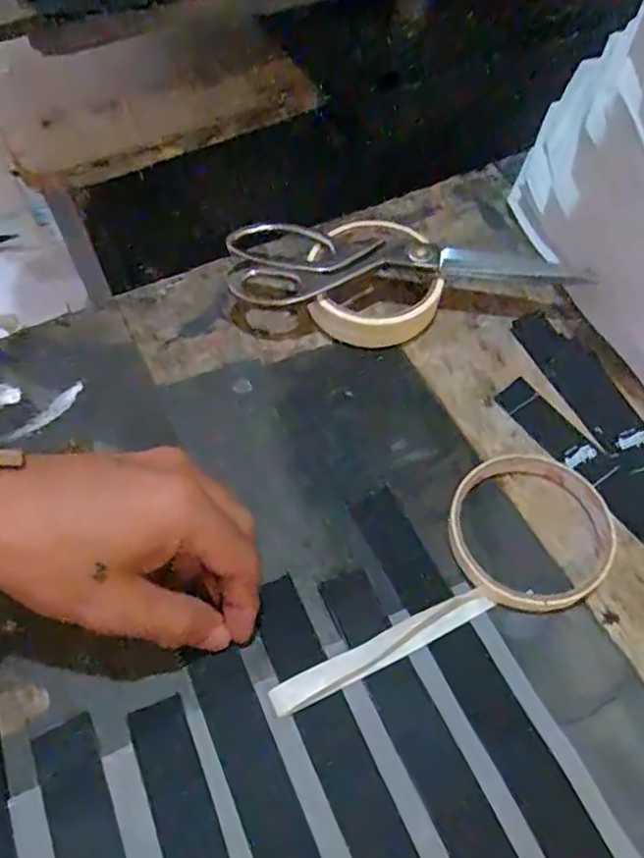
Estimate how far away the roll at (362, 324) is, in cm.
42.5
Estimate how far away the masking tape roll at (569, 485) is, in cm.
34.3
